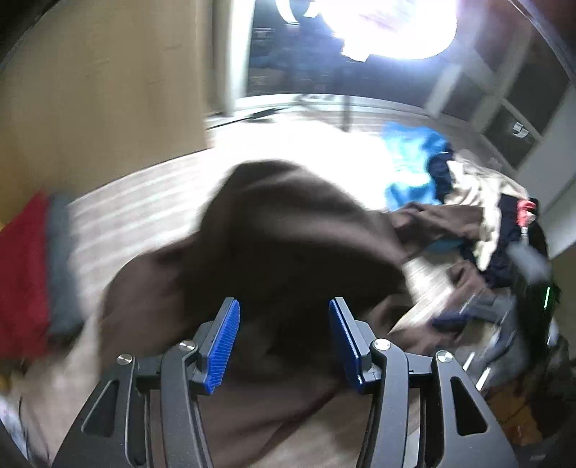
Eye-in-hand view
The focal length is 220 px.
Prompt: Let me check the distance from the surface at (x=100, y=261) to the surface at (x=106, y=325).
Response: Straight line: 11 cm.

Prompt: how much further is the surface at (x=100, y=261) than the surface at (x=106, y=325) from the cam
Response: Around 6 cm deeper.

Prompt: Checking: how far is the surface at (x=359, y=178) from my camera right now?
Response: I'd say 38 cm.

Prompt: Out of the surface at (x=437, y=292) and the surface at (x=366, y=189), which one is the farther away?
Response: I think the surface at (x=366, y=189).

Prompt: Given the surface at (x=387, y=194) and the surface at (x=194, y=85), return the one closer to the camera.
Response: The surface at (x=194, y=85) is the nearer one.

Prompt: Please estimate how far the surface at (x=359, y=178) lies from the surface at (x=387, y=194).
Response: It's about 6 cm.

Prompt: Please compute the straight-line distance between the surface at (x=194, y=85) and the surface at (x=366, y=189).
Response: About 35 cm apart.

